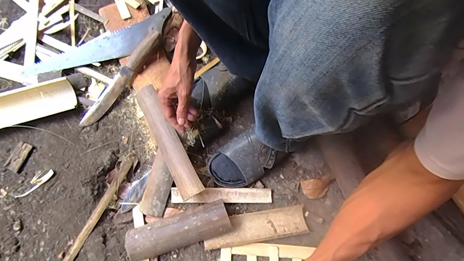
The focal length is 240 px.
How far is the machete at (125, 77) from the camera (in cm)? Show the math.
Opposite edges: (159, 32), (86, 125)
Real size: about 30.6 cm
Size in pixels = sqrt((159 - 86)^2 + (125 - 32)^2) = 118 px
Depth = focal length * real size / size in pixels = 240 * 30.6 / 118 = 62.2 cm
